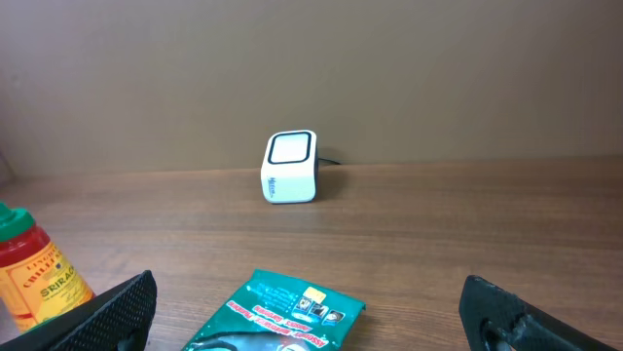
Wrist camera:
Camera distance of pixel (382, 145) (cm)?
61
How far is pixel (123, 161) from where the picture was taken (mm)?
771
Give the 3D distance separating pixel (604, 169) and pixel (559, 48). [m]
0.20
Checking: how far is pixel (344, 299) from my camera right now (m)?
0.30
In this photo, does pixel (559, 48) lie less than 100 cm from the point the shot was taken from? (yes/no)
yes
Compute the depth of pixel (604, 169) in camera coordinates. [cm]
49
